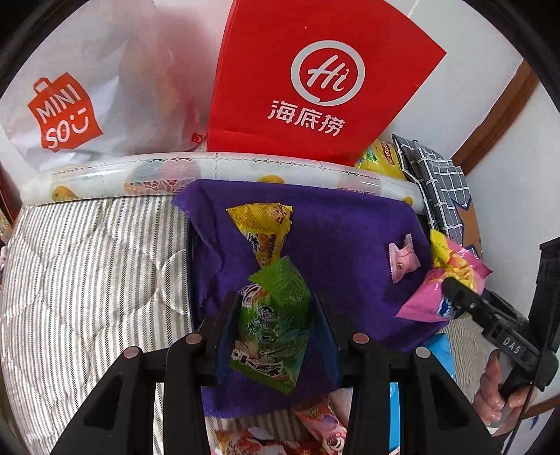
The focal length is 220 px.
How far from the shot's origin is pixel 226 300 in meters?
0.105

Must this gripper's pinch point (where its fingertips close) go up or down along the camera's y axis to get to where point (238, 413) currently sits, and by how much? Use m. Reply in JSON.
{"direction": "down", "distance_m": 0.083}

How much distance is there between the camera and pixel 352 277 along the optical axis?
0.789ft

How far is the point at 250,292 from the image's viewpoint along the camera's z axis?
11.0cm

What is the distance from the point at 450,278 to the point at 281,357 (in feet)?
0.536

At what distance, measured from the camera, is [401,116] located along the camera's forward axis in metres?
0.346

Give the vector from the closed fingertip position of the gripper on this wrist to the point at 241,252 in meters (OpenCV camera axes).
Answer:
(-0.034, -0.026, 0.079)

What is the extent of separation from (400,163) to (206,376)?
1.534ft

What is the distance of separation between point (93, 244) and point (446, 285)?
13.68 inches

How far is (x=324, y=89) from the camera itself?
0.616ft

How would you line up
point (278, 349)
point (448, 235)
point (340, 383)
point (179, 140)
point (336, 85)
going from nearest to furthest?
1. point (340, 383)
2. point (278, 349)
3. point (336, 85)
4. point (179, 140)
5. point (448, 235)

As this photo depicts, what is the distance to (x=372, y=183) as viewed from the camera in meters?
0.276

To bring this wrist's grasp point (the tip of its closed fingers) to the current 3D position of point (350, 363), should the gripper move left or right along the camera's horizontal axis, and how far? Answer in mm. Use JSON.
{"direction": "right", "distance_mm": 27}

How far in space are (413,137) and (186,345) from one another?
57.7 cm

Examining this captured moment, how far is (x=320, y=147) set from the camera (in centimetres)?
26.7

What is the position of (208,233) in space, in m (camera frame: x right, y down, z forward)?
(-0.062, -0.009, 0.191)

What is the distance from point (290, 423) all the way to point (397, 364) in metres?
0.149

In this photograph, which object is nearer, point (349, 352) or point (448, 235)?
point (349, 352)

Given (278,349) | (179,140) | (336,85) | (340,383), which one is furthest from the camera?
(179,140)

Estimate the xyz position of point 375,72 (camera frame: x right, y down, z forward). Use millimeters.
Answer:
(110, -190, 164)

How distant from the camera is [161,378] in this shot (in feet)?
0.205

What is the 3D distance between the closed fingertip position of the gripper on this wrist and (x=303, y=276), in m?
0.094

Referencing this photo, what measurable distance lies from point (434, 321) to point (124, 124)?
36.6 cm

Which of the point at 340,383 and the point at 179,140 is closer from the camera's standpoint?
the point at 340,383

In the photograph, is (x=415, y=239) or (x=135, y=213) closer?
(x=135, y=213)

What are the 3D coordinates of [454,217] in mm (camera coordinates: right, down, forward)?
(398, -59, 357)

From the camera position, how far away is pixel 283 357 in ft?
0.344
